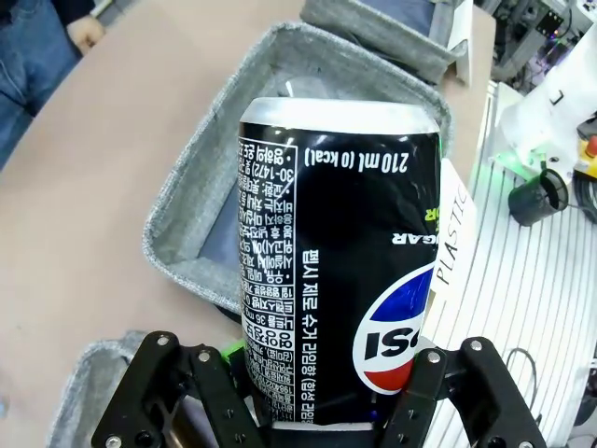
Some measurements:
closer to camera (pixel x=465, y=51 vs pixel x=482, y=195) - pixel x=465, y=51
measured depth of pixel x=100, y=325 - 32.2 cm
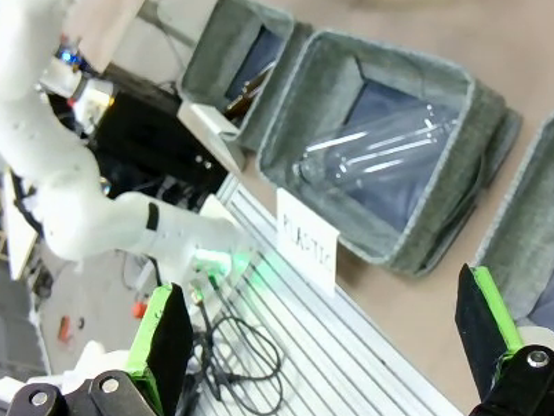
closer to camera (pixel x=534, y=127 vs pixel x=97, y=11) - pixel x=534, y=127
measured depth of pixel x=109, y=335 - 280.1 cm
